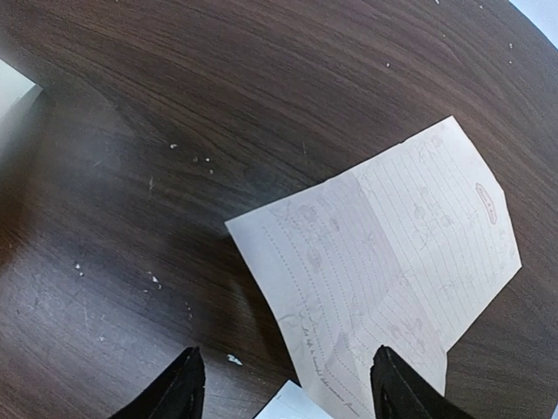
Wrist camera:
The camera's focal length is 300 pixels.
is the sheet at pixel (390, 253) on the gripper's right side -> Yep.
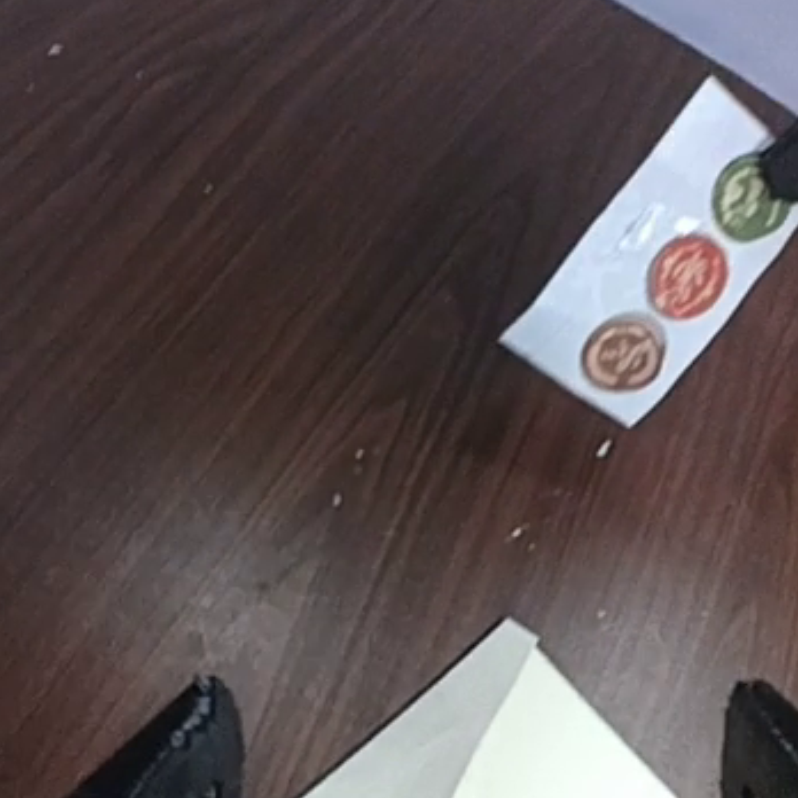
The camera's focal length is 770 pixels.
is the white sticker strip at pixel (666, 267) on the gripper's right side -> Yep.
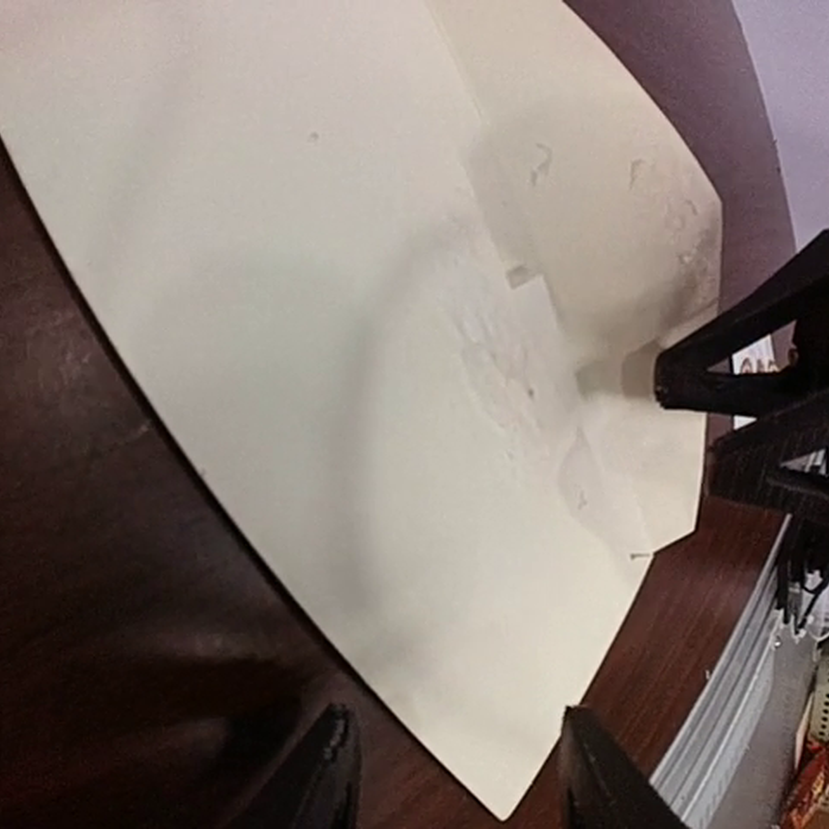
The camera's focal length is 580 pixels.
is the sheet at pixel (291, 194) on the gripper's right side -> Nope.
